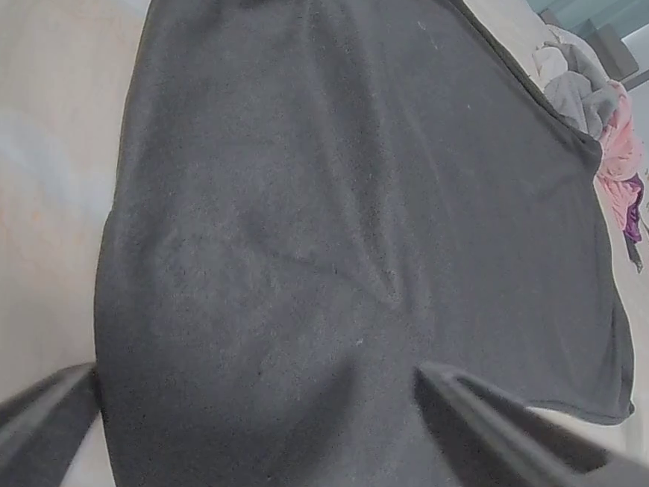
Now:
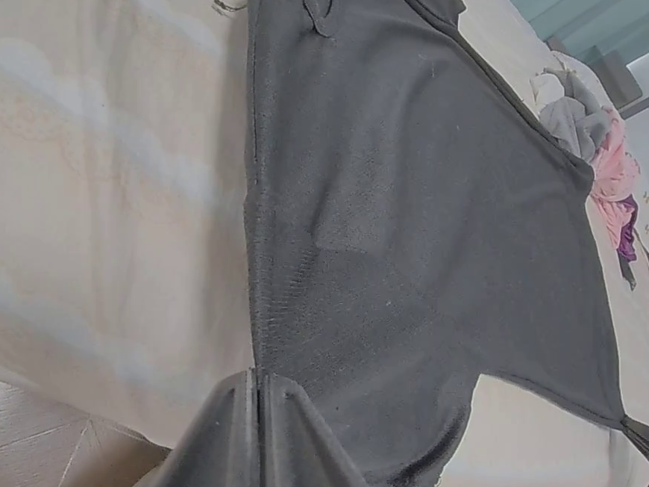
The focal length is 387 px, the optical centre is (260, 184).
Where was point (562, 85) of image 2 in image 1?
[565, 59]
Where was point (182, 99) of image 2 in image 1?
[103, 86]
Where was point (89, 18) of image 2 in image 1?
out of view
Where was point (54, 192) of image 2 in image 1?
out of view
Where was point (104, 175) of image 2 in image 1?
out of view
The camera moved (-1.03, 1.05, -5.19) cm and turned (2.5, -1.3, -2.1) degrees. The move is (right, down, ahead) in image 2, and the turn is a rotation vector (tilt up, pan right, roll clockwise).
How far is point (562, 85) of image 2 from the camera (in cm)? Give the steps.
Match in image 1: (565, 59)
Lens distortion: too large to triangulate
Estimated depth ≈ 62.3 cm
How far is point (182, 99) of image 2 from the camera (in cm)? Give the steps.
Match in image 1: (103, 86)
Lens distortion: too large to triangulate
Estimated depth ≈ 16.6 cm
